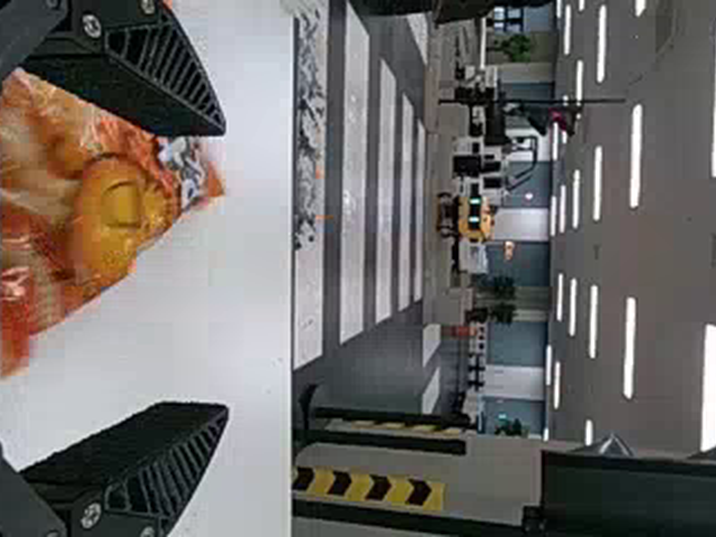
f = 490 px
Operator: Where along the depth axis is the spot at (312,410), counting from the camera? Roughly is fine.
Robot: 106 in.
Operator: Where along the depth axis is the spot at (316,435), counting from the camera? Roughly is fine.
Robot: 92 in.
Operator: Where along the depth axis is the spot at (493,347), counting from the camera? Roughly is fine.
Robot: 472 in.
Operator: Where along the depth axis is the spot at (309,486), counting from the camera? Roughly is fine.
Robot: 92 in.
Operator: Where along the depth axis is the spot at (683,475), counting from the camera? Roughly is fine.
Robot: 52 in.
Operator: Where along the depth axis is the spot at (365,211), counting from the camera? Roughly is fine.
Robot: 146 in.
